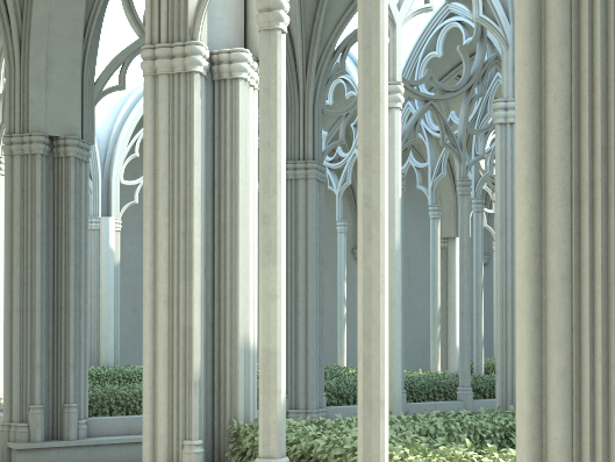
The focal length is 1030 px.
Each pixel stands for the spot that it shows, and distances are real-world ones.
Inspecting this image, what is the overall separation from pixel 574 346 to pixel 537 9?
4.98ft

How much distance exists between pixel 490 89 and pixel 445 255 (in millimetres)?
8761

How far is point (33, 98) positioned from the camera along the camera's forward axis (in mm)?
12692

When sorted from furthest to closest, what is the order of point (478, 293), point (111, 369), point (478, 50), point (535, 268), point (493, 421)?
point (111, 369) → point (478, 293) → point (478, 50) → point (493, 421) → point (535, 268)

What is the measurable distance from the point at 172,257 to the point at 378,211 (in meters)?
2.87

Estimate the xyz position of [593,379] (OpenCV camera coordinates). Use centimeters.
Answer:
(126, 66, 449)

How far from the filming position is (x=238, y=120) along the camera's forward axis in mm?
8792

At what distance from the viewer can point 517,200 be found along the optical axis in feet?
15.3

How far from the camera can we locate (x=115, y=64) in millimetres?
13567

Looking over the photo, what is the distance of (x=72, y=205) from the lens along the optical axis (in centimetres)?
1275

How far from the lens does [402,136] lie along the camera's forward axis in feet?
51.9

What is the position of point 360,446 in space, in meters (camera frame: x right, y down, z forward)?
(0.32, 1.28, 6.07)

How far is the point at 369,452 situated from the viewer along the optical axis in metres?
6.05

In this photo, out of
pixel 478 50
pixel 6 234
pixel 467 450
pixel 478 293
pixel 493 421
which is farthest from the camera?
pixel 478 293

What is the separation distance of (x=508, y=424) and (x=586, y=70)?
5.08 m

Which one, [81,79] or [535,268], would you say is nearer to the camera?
[535,268]

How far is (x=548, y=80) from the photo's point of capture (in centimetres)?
467

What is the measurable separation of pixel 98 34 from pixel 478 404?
7890 mm

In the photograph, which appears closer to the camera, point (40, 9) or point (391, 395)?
point (391, 395)

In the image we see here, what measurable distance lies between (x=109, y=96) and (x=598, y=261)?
1987 centimetres

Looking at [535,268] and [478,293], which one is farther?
[478,293]

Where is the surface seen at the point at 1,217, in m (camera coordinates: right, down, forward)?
(-4.18, -0.18, 14.25)

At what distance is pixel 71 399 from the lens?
1252 cm
